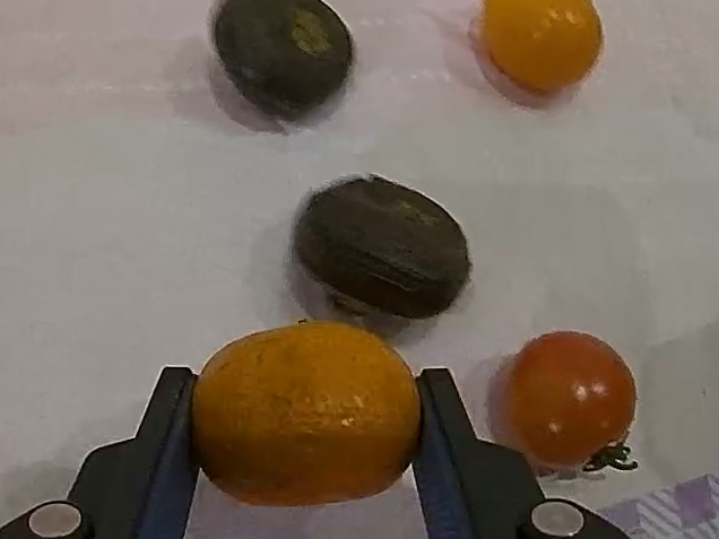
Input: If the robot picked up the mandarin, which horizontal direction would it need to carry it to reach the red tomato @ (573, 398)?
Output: right
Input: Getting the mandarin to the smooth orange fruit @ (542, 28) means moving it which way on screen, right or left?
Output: right
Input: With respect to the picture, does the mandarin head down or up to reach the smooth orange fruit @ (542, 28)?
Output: up
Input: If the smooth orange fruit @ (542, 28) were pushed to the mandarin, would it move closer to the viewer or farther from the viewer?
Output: closer
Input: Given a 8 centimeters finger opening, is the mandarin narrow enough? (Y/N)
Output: Y
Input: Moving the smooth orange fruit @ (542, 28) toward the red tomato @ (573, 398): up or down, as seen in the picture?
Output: down
